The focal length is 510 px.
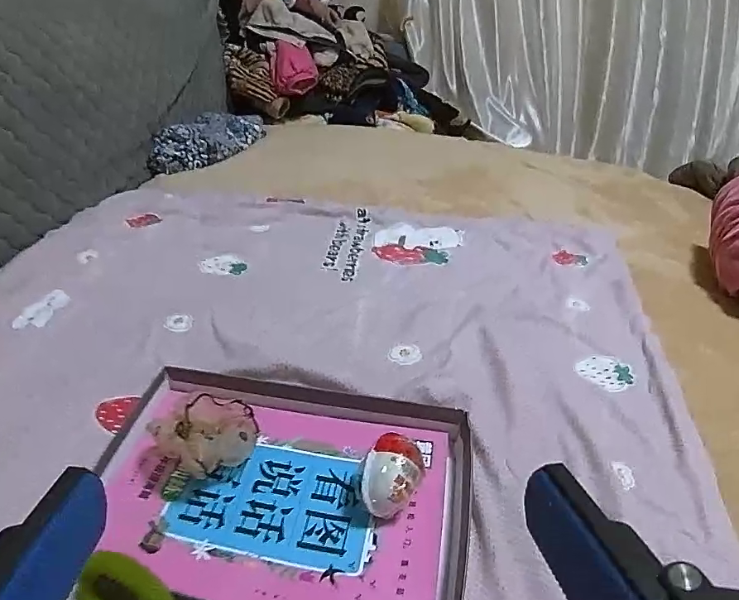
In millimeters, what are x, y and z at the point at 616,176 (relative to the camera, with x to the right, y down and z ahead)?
(732, -364, 1341)

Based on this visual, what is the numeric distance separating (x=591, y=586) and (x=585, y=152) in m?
2.68

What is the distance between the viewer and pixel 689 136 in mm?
2291

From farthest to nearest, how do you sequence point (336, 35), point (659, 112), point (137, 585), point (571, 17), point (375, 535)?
point (659, 112) > point (571, 17) > point (336, 35) > point (375, 535) > point (137, 585)

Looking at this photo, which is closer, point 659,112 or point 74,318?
point 74,318

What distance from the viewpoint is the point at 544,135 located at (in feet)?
7.68

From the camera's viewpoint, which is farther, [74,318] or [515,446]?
[74,318]

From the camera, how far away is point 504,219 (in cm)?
94.1

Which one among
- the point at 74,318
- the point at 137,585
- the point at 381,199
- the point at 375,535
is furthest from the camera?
the point at 381,199

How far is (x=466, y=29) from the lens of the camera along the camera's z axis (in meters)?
2.14

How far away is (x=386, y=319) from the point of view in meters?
0.61

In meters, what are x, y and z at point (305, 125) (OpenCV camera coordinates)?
(-0.205, -0.587, 1.628)

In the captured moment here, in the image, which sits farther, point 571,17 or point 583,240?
point 571,17

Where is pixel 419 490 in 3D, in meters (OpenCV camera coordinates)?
(0.045, 0.159, 0.406)

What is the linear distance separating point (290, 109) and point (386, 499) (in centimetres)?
160.5

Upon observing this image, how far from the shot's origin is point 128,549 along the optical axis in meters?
0.33

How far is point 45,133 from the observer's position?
836 mm

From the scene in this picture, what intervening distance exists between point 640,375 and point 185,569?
522 mm

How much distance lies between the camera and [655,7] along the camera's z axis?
6.483ft

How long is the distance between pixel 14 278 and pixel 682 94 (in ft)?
9.56

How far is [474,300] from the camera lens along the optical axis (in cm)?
65.7

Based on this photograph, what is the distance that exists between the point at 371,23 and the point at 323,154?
1.47 meters

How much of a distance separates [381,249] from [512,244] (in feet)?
0.74
